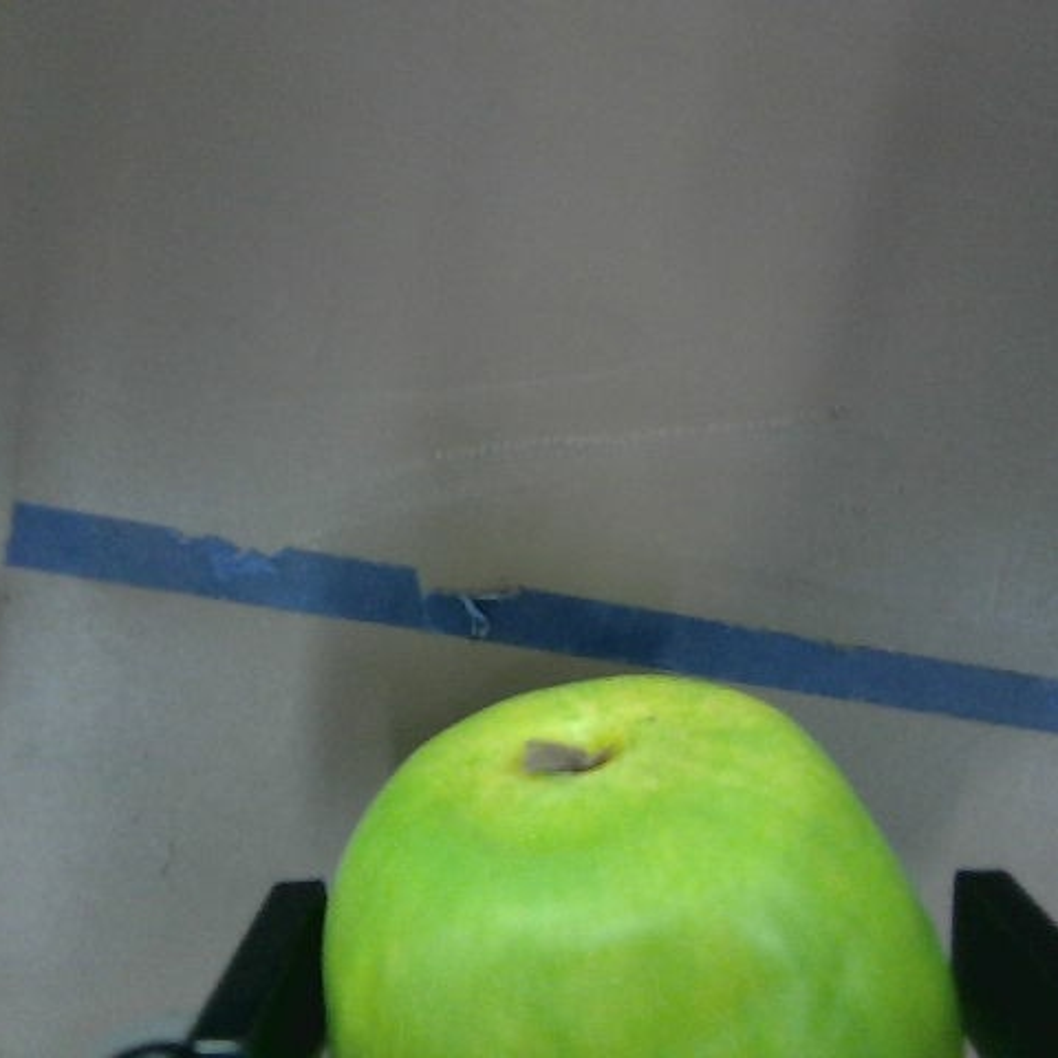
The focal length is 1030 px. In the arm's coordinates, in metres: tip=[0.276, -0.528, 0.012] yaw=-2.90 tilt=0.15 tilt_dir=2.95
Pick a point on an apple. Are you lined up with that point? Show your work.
Apple: pixel (620, 865)
Going straight down, the gripper lands at: (613, 849)
Gap right in the picture ~ -0.009 m
Gap up in the picture ~ 0.025 m
Picture right, in the arm's axes = (cos(yaw), sin(yaw)) = (cos(-2.90), sin(-2.90)) = (-0.971, -0.239)
Picture up, in the arm's axes = (-sin(yaw), cos(yaw)) = (0.239, -0.971)
Move = gap right * picture right + gap up * picture up = -0.009 * (-0.971, -0.239) + 0.025 * (0.239, -0.971) = (0.015, -0.022) m
New position = tip + move = (0.276, -0.528) + (0.015, -0.022) = (0.291, -0.550) m
Distance to move = sqrt(0.015**2 + (-0.022)**2) = 0.027 m
Lined up (within 0.02 m)? 0.027 >= 0.02, so no
